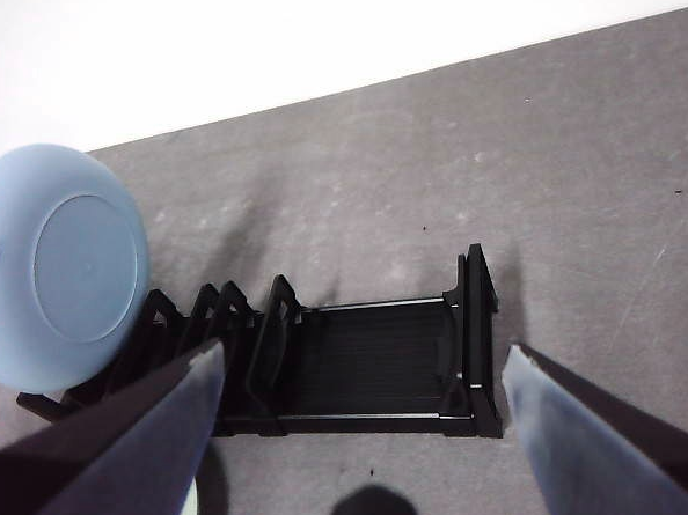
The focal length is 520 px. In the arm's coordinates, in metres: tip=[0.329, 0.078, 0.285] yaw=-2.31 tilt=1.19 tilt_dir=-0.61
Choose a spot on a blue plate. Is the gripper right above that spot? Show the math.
Blue plate: at (67, 266)
Going straight down, the gripper lands: below the picture
Gap right in the picture ~ -0.251 m
Gap up in the picture ~ 0.181 m
Picture right, in the arm's axes = (cos(yaw), sin(yaw)) = (cos(-2.31), sin(-2.31)) = (-0.674, -0.739)
Picture up, in the arm's axes = (-sin(yaw), cos(yaw)) = (0.739, -0.674)
Move = gap right * picture right + gap up * picture up = -0.251 * (-0.674, -0.739) + 0.181 * (0.739, -0.674) = (0.303, 0.063) m
Target = tip + move = (0.329, 0.078) + (0.303, 0.063) = (0.632, 0.141) m
Length of the move = sqrt(0.303**2 + 0.063**2) = 0.309 m
Lined up (within 0.02 m)? 0.309 >= 0.02, so no
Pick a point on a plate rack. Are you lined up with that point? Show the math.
Plate rack: at (368, 370)
Going straight down, the gripper lands: below the picture
Gap right in the picture ~ -0.076 m
Gap up in the picture ~ 0.165 m
Picture right, in the arm's axes = (cos(yaw), sin(yaw)) = (cos(-2.31), sin(-2.31)) = (-0.674, -0.739)
Picture up, in the arm's axes = (-sin(yaw), cos(yaw)) = (0.739, -0.674)
Move = gap right * picture right + gap up * picture up = -0.076 * (-0.674, -0.739) + 0.165 * (0.739, -0.674) = (0.173, -0.055) m
Target = tip + move = (0.329, 0.078) + (0.173, -0.055) = (0.502, 0.023) m
Length of the move = sqrt(0.173**2 + (-0.055)**2) = 0.182 m
Lined up (within 0.02 m)? 0.182 >= 0.02, so no
